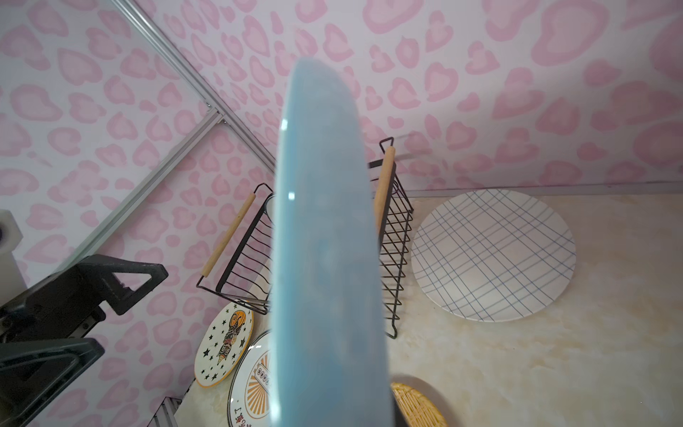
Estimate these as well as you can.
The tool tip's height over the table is 35.2 centimeters.
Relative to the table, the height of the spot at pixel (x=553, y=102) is 15.0 centimeters.
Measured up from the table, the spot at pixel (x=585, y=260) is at 0.0 centimeters.
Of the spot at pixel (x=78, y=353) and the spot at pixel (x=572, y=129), the spot at pixel (x=572, y=129) is lower.
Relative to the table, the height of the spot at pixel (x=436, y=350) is 0.0 centimeters.
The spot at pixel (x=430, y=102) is 20.1 centimeters above the table.
